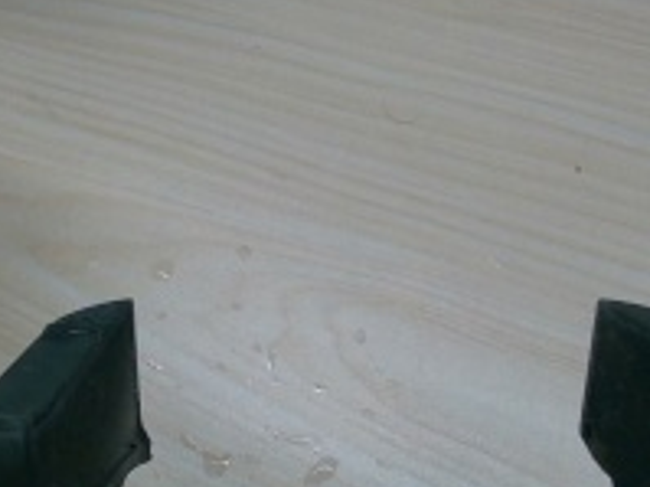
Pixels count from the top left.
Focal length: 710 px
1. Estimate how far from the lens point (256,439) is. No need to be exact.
~16 cm
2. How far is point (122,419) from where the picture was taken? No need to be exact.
~9 cm
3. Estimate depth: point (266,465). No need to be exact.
~15 cm
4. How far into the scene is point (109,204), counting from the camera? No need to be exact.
~21 cm
